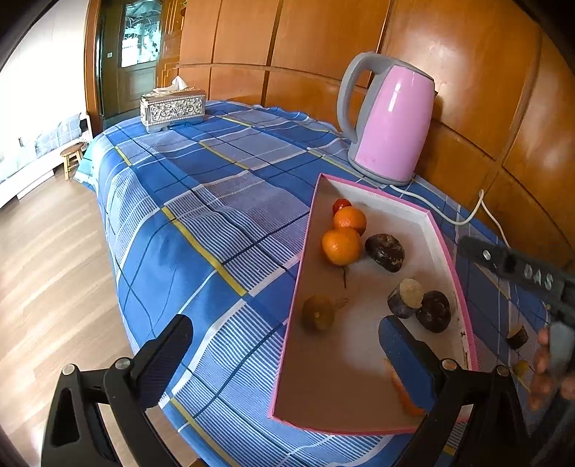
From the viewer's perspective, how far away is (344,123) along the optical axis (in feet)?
1.227

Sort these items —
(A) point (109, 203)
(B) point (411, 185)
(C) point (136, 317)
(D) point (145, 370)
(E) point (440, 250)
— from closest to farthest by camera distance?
1. (D) point (145, 370)
2. (C) point (136, 317)
3. (E) point (440, 250)
4. (A) point (109, 203)
5. (B) point (411, 185)

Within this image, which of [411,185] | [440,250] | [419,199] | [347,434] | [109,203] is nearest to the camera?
[347,434]

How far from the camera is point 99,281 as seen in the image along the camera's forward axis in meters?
0.657

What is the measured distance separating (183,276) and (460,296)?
30.1 centimetres

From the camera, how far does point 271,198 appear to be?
0.987 feet

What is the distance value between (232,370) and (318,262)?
0.433ft

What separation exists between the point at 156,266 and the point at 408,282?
0.263 meters

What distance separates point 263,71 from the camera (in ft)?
2.182

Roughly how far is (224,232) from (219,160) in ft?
0.644

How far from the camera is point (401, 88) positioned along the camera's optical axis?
29.2 cm

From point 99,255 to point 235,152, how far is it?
2.816 ft

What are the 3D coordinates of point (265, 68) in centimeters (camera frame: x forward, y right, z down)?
(65.3, -7.7, -61.0)

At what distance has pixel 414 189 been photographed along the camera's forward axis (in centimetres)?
42.7

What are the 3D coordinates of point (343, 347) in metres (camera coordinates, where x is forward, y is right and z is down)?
(0.163, 0.047, 0.093)

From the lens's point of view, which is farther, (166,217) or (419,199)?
(419,199)

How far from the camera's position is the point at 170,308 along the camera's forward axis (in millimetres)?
193

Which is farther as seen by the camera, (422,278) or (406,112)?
(406,112)

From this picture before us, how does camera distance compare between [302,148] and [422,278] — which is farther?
[302,148]

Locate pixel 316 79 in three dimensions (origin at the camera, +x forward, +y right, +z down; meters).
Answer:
(0.578, 0.090, -0.489)

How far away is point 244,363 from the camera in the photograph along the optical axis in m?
0.156

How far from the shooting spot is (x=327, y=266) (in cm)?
22.4

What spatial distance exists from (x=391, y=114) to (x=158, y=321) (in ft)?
1.510
